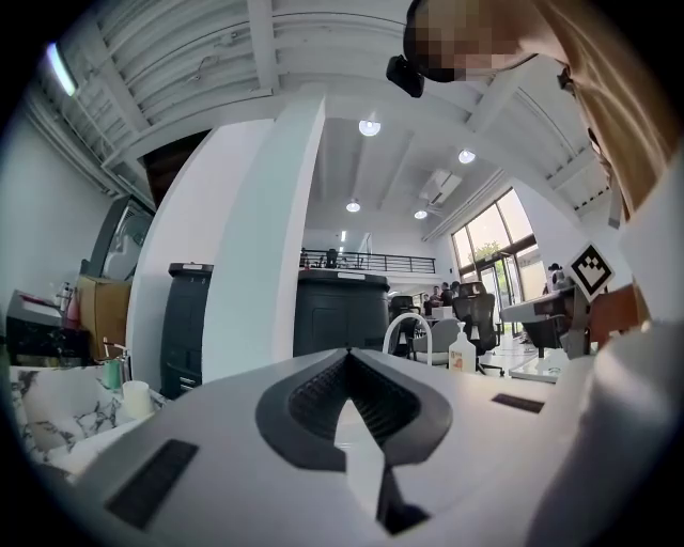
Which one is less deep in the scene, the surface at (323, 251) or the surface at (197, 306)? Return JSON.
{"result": "surface at (197, 306)"}

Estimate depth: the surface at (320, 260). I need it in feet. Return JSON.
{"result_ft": 19.4}

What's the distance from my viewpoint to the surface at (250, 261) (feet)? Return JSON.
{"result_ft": 1.3}

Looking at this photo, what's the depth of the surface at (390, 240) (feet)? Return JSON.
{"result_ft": 20.1}

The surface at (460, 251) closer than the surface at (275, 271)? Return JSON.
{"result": false}

